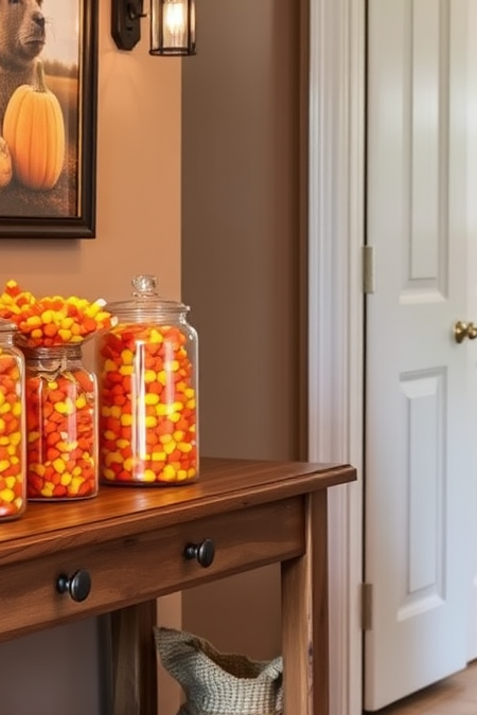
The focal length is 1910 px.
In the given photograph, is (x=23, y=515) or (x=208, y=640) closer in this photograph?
(x=23, y=515)

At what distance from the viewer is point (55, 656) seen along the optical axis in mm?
3437

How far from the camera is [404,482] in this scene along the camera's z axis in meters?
4.89

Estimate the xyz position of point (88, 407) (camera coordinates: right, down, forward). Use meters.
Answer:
(-0.23, 0.08, 2.97)

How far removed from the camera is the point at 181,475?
10.3 feet

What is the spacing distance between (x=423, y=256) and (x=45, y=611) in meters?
2.51

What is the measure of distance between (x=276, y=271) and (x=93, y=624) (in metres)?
1.18

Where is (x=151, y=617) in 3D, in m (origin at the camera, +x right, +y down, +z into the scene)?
(-0.17, 0.50, 3.63)

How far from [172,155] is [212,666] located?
103 centimetres

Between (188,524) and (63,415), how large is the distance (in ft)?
0.91

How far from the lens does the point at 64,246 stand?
345cm

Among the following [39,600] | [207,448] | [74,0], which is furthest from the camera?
[207,448]

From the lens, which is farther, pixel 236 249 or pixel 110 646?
pixel 236 249

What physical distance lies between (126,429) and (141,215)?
70cm

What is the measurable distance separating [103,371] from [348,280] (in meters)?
1.48

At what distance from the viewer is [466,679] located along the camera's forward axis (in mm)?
5312

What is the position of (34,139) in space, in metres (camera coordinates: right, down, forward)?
(-0.35, -0.38, 3.27)

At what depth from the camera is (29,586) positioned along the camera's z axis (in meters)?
2.60

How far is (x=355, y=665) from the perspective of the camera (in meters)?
4.66

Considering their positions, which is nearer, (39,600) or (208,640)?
(39,600)

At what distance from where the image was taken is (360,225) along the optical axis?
4.60 meters

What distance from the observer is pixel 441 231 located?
506cm

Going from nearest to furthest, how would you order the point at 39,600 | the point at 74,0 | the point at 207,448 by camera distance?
the point at 39,600 → the point at 74,0 → the point at 207,448
